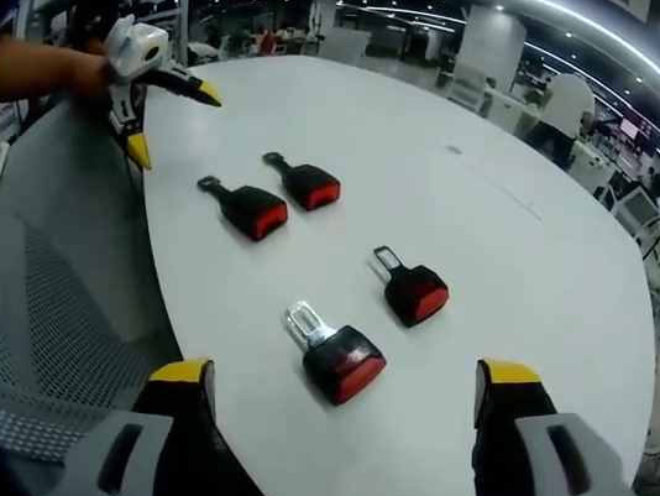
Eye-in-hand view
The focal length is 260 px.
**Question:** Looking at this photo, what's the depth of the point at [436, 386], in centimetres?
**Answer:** 19.4 centimetres

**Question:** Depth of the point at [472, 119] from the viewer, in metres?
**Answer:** 0.870 metres

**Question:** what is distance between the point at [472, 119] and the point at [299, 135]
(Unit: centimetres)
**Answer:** 81.6 centimetres

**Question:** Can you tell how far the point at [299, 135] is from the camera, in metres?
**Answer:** 0.477 metres

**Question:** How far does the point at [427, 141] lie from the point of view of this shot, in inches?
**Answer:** 22.1 inches

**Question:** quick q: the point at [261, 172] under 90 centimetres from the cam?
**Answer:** yes

